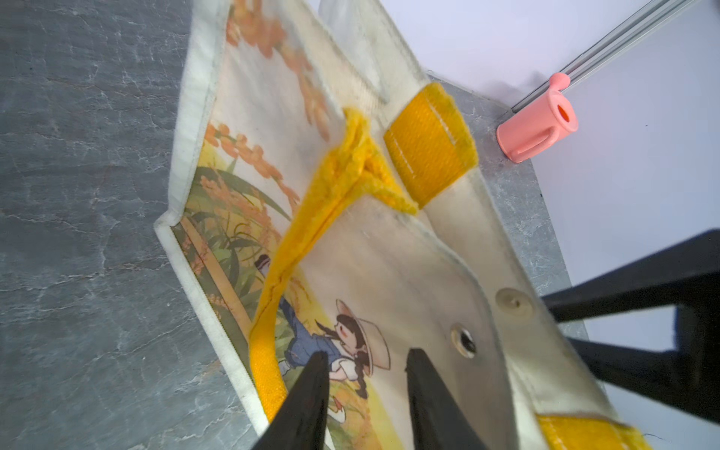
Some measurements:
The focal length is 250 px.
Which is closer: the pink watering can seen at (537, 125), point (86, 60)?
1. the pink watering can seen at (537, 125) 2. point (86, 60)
2
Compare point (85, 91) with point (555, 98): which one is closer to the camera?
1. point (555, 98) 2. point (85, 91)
2
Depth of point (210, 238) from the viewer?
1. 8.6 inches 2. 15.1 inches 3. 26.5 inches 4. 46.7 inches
1
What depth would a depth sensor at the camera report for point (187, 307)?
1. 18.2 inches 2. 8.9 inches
2
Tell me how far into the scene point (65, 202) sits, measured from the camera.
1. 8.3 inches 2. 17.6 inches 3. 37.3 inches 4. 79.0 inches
1
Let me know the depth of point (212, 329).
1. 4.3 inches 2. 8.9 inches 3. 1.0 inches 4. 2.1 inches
2
